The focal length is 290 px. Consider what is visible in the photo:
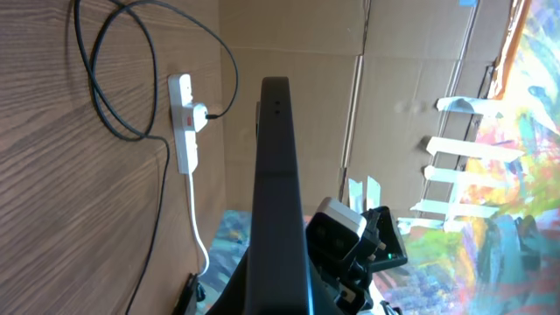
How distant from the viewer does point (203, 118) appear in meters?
0.572

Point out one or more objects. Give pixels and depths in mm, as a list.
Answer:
- socket strip (185, 122): 549 mm

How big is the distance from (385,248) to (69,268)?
348 millimetres

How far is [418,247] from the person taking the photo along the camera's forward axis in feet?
3.777

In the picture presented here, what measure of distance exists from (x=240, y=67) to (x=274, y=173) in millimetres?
889

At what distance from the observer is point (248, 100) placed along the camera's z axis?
95.3 centimetres

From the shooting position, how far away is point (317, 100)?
942 mm

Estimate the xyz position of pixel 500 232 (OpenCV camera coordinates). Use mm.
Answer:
(863, 291, 1102)

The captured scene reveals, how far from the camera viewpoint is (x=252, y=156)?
1028 millimetres

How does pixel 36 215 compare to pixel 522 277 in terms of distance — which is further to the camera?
pixel 522 277

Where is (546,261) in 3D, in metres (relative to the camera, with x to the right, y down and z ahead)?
(1.080, 0.419, 1.146)

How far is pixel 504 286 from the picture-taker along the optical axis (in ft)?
3.966

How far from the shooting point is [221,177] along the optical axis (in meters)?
1.005

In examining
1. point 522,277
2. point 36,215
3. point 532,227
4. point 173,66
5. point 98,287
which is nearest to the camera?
point 36,215

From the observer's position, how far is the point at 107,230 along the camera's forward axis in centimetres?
37.4

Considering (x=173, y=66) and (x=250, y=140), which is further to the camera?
(x=250, y=140)

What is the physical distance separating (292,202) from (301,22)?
88.7cm

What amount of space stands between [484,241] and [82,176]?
4.418 feet
